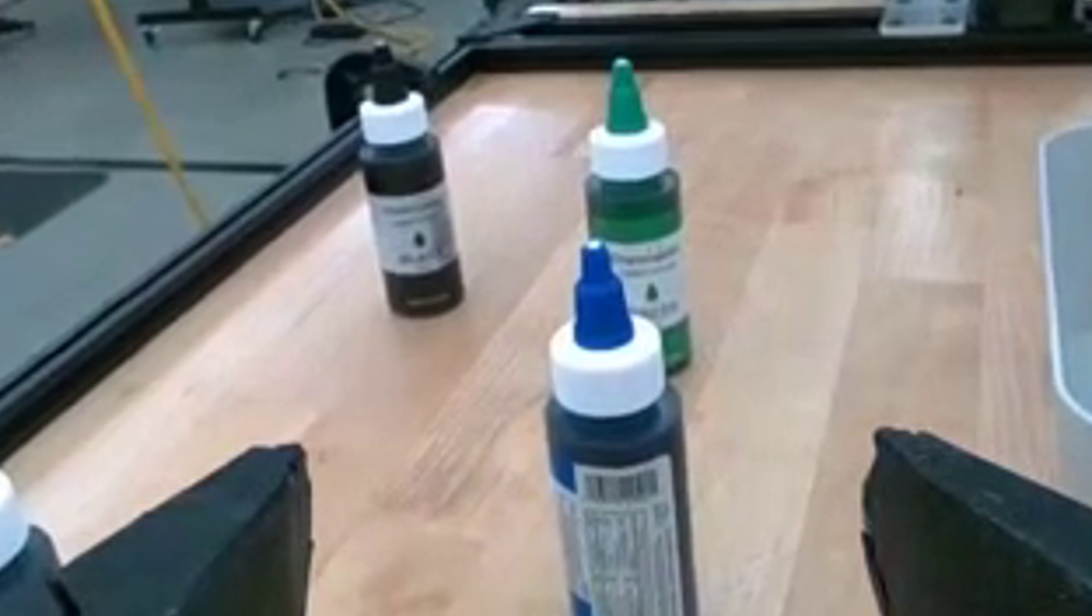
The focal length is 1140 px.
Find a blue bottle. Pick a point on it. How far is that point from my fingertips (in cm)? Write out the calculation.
Where the fingertips would meet: at (580, 466), depth ≈ 11.0 cm
Blue bottle: at (617, 411), depth ≈ 27.3 cm
Ahead = object depth - fingertip depth = 27.3 - 11.0 = 16.3 cm
Right of the fingertips ≈ 2.4 cm
Down from the fingertips ≈ 1.5 cm
Straight-line distance = sqrt(ahead^2 + right^2 + down^2) = sqrt(16.3^2 + 2.4^2 + 1.5^2) = 16.5 cm
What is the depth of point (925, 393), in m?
0.396
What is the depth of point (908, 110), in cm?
63.4
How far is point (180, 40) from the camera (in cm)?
439.6
